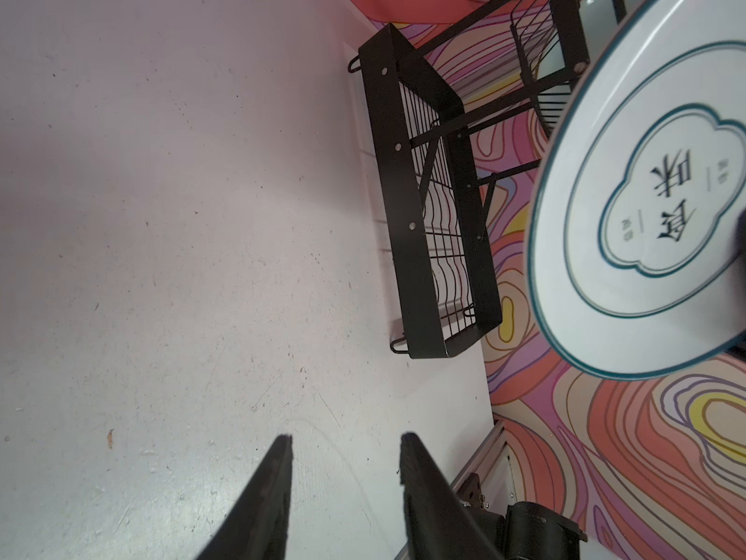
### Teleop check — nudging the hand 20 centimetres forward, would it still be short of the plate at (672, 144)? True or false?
false

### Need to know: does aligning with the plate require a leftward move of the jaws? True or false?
false

